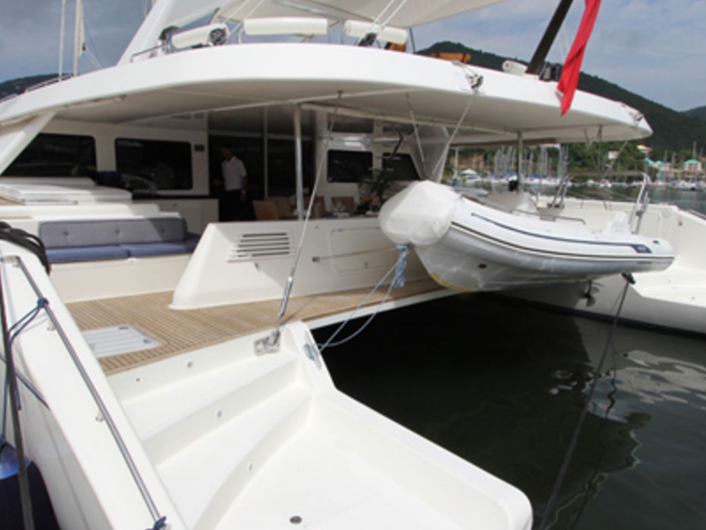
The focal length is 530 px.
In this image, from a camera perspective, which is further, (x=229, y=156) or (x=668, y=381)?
(x=229, y=156)

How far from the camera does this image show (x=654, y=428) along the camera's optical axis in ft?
15.1

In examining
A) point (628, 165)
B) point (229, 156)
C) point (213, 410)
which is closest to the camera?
point (213, 410)

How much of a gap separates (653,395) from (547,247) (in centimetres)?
204

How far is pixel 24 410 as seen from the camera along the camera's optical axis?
2225 millimetres

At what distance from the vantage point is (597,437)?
4404 mm

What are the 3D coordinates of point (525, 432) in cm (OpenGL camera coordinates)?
(143, -139, -443)

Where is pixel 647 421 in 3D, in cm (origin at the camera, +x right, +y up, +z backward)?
(261, -139, -474)

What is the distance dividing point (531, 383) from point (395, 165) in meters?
4.19

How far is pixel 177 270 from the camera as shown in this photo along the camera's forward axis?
16.3 feet

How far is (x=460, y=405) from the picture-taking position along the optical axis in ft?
16.1

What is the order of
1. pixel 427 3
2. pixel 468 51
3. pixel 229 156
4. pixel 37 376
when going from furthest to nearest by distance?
1. pixel 427 3
2. pixel 229 156
3. pixel 468 51
4. pixel 37 376

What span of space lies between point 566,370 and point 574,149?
41414 mm

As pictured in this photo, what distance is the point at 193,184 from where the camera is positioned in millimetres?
7024

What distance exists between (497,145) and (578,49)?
406cm

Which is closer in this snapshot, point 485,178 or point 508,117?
point 508,117

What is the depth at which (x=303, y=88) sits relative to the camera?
13.1ft

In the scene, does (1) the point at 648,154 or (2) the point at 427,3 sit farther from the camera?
(2) the point at 427,3

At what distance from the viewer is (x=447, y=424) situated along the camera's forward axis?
4.52m

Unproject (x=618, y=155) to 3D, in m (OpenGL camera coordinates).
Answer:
(3.11, 1.27, -6.36)

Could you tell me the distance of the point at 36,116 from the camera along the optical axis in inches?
219

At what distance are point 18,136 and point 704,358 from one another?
8.11 metres

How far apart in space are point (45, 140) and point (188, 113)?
1.85 m
